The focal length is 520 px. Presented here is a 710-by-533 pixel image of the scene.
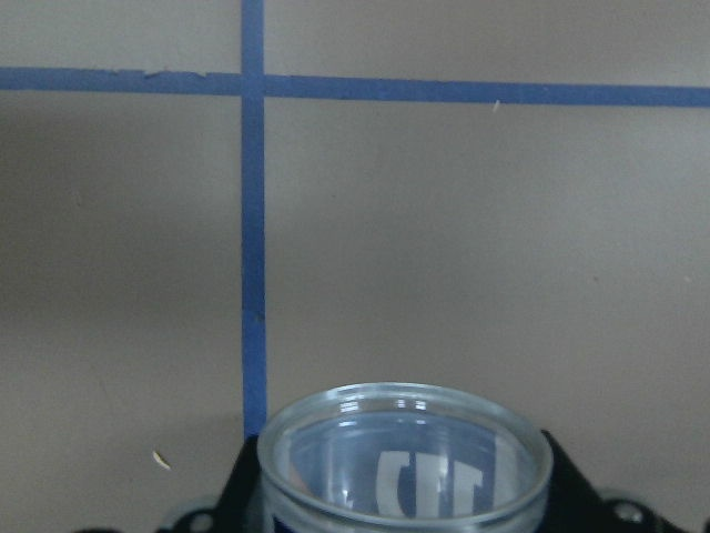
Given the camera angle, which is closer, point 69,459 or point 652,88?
point 69,459

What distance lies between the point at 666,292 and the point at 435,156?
126 mm

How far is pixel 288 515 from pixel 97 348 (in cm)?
13.0

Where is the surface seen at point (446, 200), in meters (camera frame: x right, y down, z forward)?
(0.040, -0.030, 0.231)

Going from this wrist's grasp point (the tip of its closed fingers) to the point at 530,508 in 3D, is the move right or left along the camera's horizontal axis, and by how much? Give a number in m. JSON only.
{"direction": "right", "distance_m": 0.035}

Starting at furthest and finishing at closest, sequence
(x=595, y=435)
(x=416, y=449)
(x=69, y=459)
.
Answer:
(x=595, y=435)
(x=69, y=459)
(x=416, y=449)

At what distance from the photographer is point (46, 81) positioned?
21.7cm

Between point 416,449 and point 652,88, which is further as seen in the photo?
point 652,88

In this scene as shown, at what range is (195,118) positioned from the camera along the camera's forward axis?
22.2 cm

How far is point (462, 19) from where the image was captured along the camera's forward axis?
235mm

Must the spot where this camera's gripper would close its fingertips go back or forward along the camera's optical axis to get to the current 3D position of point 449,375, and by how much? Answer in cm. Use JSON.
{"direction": "forward", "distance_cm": 6.8}

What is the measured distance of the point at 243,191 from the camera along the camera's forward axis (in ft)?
0.73

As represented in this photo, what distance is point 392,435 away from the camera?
0.587 feet

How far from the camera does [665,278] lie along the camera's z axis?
24.0 cm

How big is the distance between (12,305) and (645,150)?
28.8 cm

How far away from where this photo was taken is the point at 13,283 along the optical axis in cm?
21.3

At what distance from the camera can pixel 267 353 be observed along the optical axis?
0.22 m

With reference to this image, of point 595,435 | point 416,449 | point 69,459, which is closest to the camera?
point 416,449

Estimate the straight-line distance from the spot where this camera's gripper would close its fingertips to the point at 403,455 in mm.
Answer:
20

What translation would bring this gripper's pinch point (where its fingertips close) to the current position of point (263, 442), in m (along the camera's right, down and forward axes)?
(-0.039, -0.007, -0.011)

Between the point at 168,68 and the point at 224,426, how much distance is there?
0.16 metres

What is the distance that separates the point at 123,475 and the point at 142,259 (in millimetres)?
91

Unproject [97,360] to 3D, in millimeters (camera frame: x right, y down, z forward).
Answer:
(-108, 39, 215)

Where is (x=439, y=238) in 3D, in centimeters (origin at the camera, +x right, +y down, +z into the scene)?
(3.7, -1.3, 23.0)

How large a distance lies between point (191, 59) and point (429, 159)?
4.44 inches

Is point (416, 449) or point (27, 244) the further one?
point (27, 244)

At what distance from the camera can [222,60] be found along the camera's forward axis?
224mm
